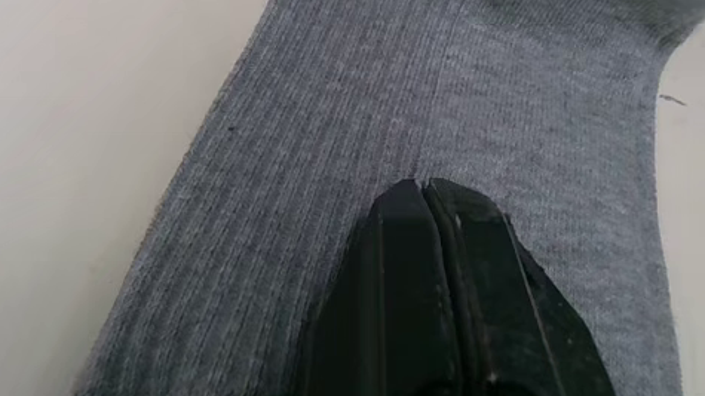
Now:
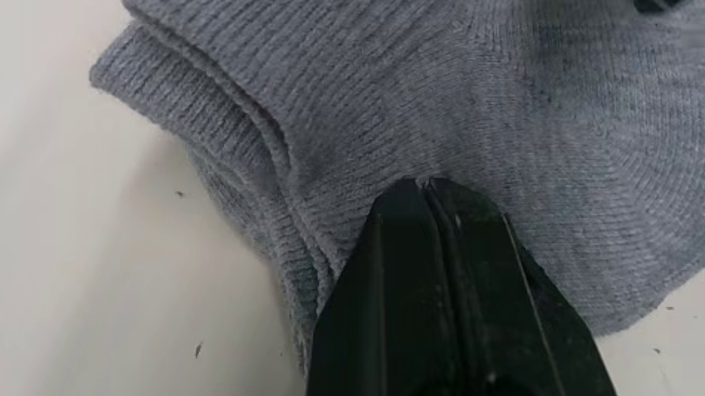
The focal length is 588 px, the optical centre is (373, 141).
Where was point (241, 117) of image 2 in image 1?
moved
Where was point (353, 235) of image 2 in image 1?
moved
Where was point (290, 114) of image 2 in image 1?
moved
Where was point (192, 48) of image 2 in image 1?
moved
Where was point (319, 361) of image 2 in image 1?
on the gripper
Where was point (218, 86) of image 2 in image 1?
moved
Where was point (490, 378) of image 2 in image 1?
on the gripper
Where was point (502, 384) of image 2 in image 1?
on the gripper
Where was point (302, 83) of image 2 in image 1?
moved
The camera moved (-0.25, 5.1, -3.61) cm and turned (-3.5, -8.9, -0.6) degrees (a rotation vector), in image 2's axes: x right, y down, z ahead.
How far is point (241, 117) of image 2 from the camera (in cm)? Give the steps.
Same point in image 1: it moved, so can't triangulate
Depth by eye ≈ 8.0 cm
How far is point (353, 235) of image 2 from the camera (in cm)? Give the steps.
Same point in image 1: it moved, so can't triangulate
Depth by eye ≈ 8.6 cm
